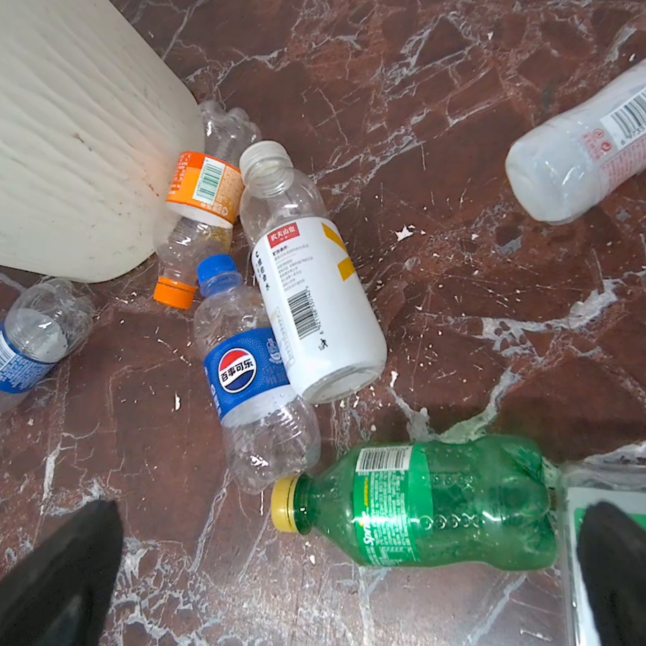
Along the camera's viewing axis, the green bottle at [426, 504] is 24.4 centimetres out.
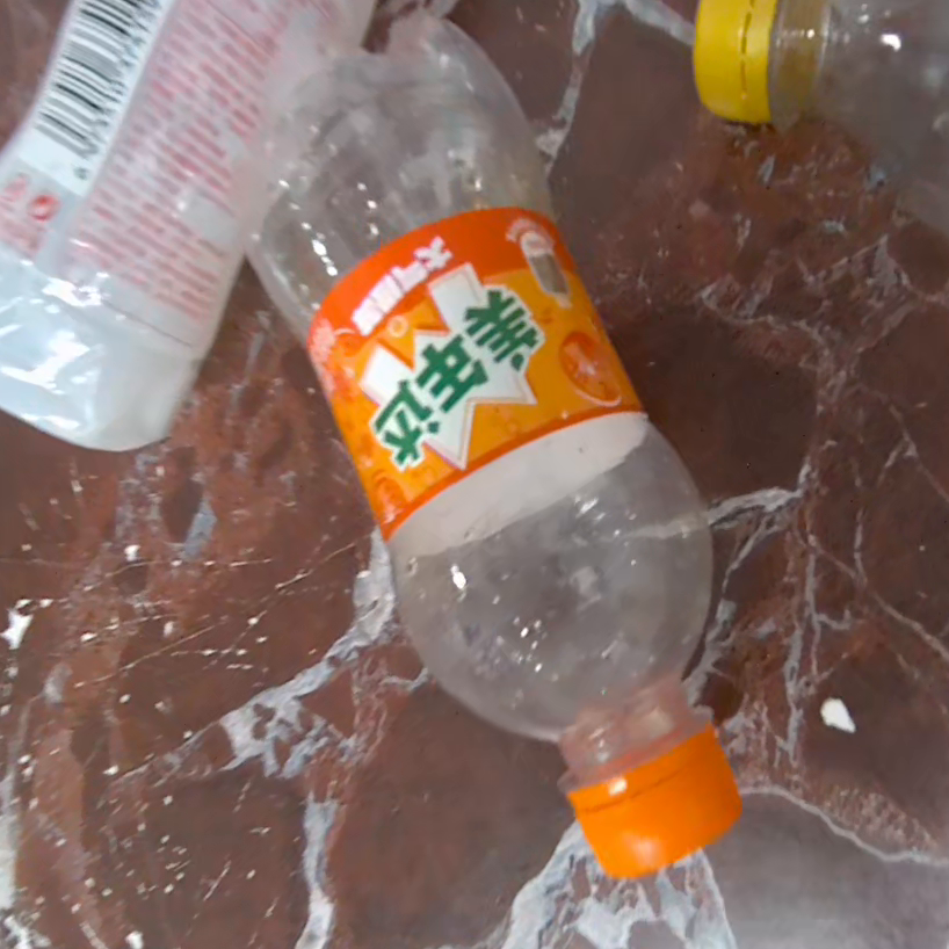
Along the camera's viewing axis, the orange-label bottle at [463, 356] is 13.5 centimetres out.
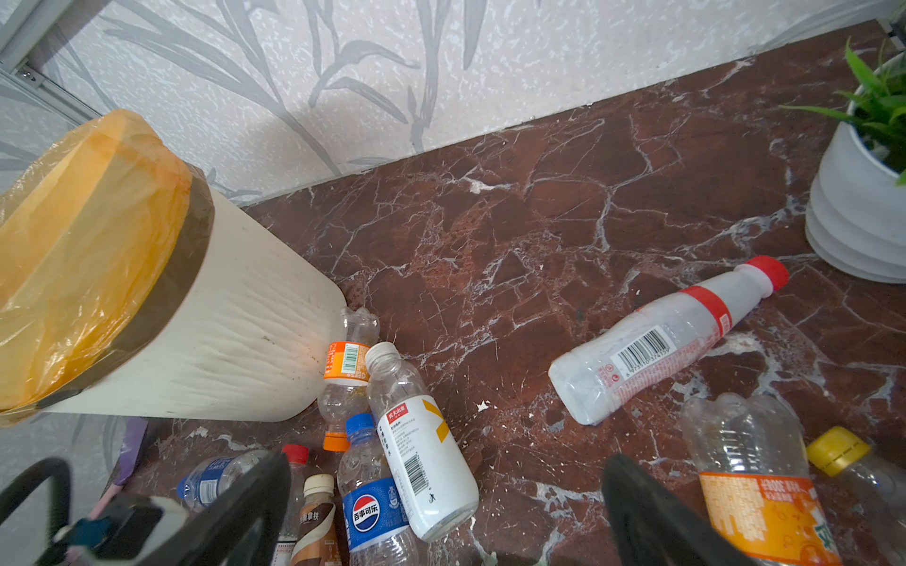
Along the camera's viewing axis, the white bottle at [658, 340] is 25.2 centimetres out.
